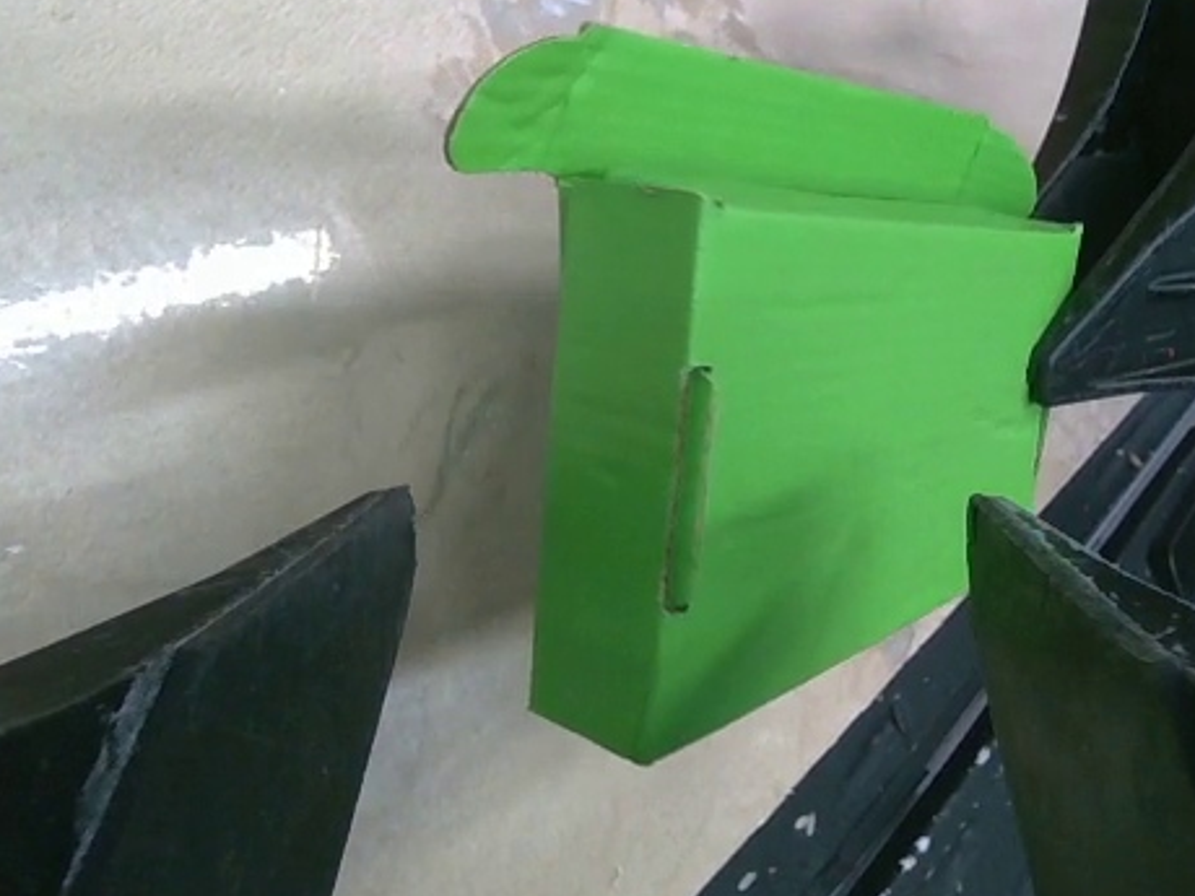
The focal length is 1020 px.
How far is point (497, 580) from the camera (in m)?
0.210
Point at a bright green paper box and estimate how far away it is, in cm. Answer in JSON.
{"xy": [814, 284], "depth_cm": 15.1}
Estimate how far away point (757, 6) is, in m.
0.319
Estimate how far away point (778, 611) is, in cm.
16.0
